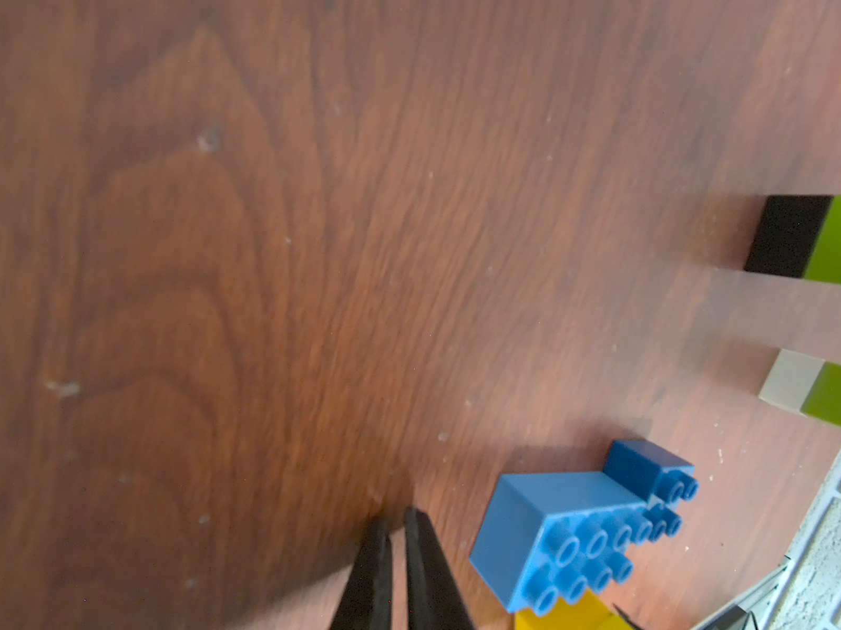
Is 10 centimeters more than the distance from the fingertips to the lime green brick at pixel <822, 396>? (Y/N) -> N
